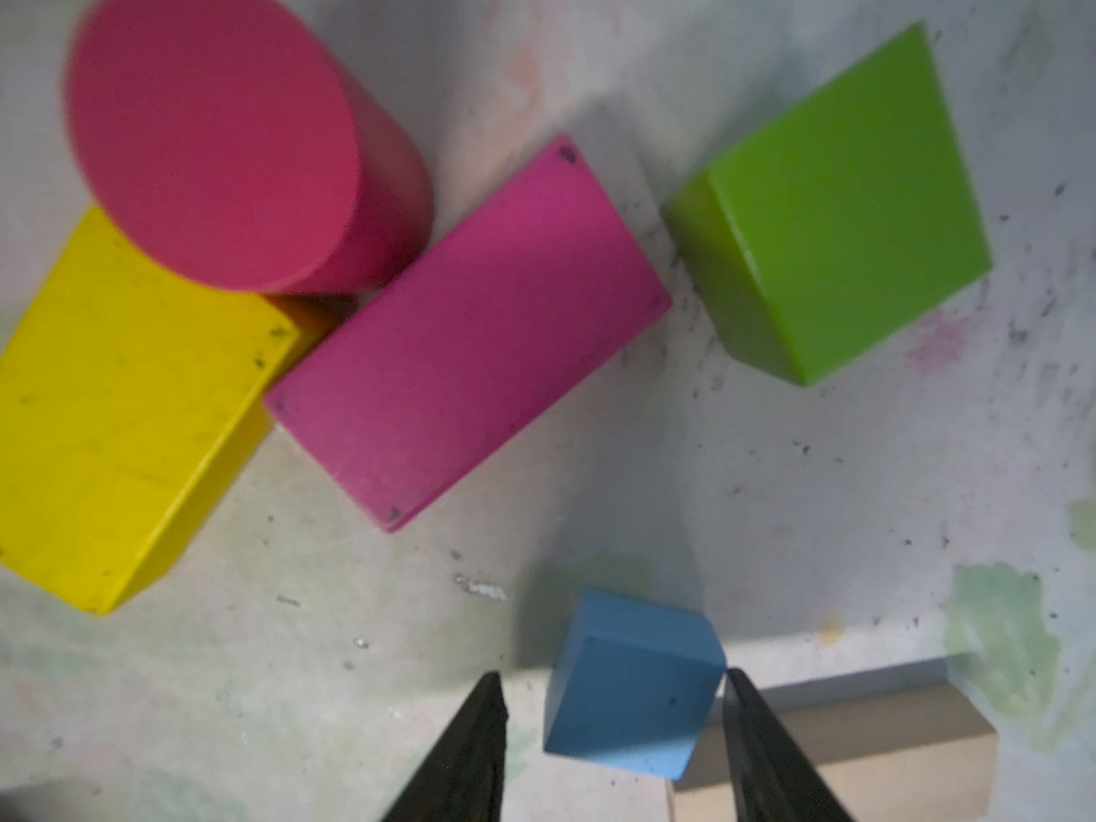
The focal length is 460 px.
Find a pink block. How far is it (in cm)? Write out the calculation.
Pixel: (535, 292)
Opposite edges: (328, 472), (620, 218)
Size in pixels = √((620 − 328)² + (472 − 218)²) = 387 px
Real size ≈ 5.9 cm
Depth = focal length × real size ÷ size in pixels = 460 × 5.9 ÷ 387 = 7.0 cm
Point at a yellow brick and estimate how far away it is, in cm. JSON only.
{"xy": [114, 426], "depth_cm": 6.9}
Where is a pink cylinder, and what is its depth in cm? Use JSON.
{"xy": [251, 169], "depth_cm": 5.1}
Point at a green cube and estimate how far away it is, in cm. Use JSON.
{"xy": [827, 229], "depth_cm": 5.8}
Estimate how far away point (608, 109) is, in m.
0.079
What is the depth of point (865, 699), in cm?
11.4
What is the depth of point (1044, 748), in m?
0.125
